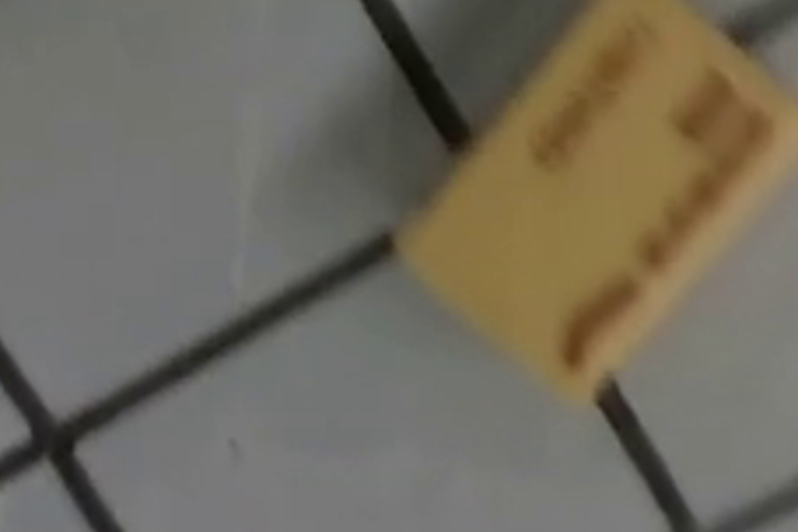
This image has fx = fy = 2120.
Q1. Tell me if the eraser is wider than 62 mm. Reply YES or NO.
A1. NO

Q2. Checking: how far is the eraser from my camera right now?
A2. 204 mm

